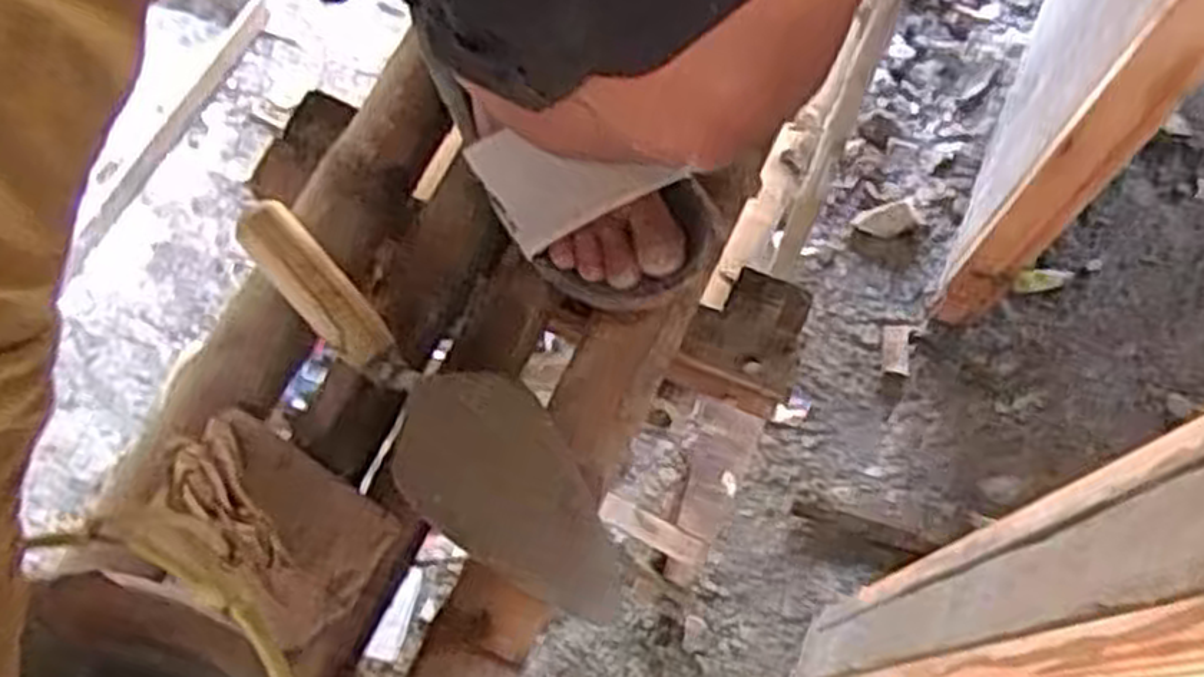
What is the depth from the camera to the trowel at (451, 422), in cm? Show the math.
Opposite edges: (237, 239), (614, 543)
Actual span parallel to the image plane: about 27.2 cm
Span in pixels = sqrt((614 - 237)^2 + (543 - 239)^2) = 484 px
Focal length: about 1070 px
Depth = focal length * actual span / span in pixels = 1070 * 27.2 / 484 = 60.1 cm
